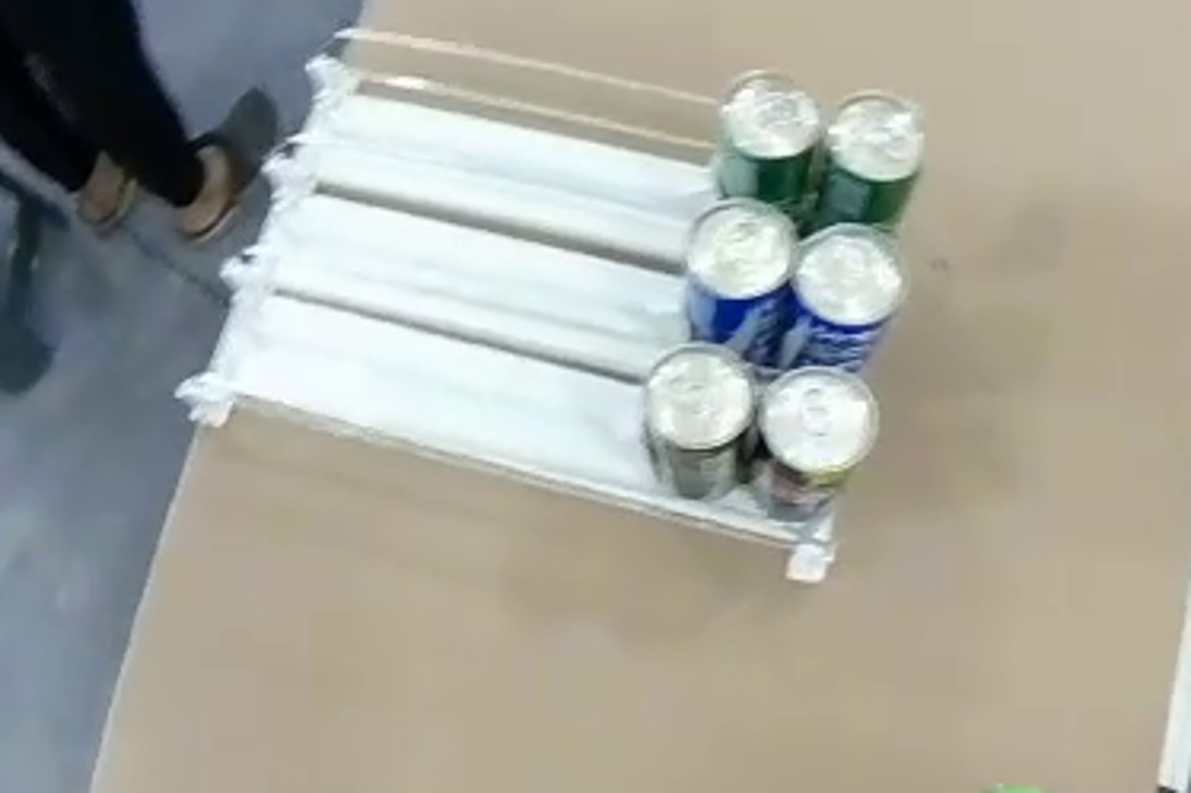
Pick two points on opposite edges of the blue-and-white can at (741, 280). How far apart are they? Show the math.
Actual size ≈ 4.6 cm
Edges: (687, 271), (784, 288)
Size in the image = √((784 - 687)² + (288 - 271)²) = 98 px
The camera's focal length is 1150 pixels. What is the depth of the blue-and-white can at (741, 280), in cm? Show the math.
Distance from the camera = focal length · actual size / size in the image = 1150 · 4.6 / 98 = 54.0 cm
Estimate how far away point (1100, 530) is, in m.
0.640
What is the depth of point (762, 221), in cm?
53.1
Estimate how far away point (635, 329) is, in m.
0.661
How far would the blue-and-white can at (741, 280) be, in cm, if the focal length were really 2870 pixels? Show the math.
Distance from the camera = focal length · actual size / size in the image = 2870 · 4.6 / 98 = 134.7 cm
